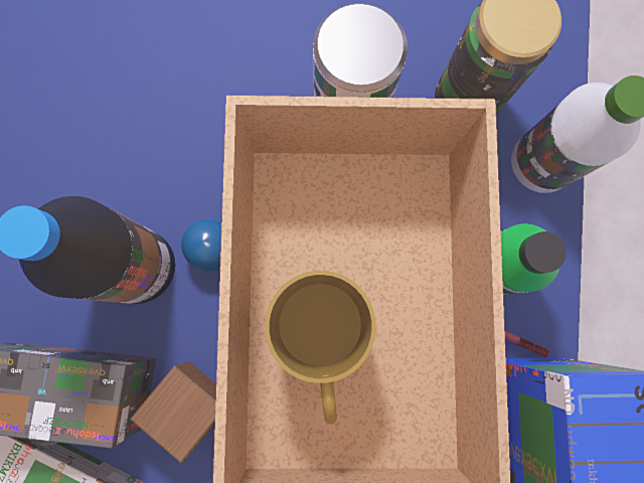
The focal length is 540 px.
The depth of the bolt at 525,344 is 48.8 centimeters.
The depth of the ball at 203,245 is 46.3 centimeters.
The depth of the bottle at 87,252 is 34.6 centimeters.
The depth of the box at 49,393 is 41.2 centimeters.
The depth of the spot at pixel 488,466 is 39.1 centimeters.
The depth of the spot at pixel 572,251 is 51.0 centimeters.
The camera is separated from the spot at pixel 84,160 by 52.0 centimeters.
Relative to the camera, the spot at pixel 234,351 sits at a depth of 40.9 centimeters.
